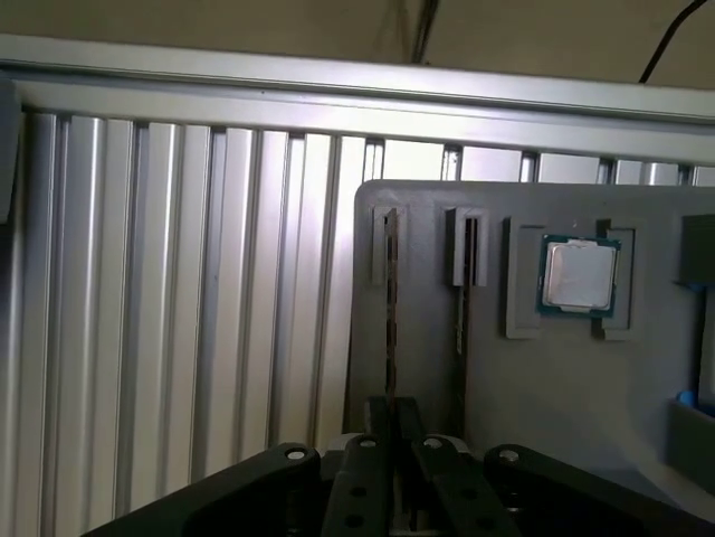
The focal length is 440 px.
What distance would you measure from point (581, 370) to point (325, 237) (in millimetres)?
145

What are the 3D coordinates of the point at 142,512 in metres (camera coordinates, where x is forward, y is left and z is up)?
(0.081, 0.040, -0.045)

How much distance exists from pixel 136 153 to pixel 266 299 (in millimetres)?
100

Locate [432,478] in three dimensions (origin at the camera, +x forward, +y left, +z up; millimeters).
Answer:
(95, -16, -44)

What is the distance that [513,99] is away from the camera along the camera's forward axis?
21.9 centimetres

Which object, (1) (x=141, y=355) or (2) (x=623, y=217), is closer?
(2) (x=623, y=217)

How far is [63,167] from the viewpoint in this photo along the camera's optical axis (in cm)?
22.5

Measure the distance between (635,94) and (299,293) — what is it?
0.642ft

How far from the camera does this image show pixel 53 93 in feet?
0.728

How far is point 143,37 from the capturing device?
234mm

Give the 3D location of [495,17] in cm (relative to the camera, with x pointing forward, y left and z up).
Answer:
(29.0, -9.1, 17.0)

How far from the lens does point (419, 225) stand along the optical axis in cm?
21.6

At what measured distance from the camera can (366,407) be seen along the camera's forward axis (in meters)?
0.154

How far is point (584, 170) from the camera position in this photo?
22.0 cm

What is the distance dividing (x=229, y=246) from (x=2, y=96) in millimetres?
114

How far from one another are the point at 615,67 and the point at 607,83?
2.56 inches

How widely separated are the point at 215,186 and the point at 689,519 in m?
0.217

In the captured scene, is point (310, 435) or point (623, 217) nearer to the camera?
point (623, 217)

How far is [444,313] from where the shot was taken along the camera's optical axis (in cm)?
21.9

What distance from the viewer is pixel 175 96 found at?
0.728ft
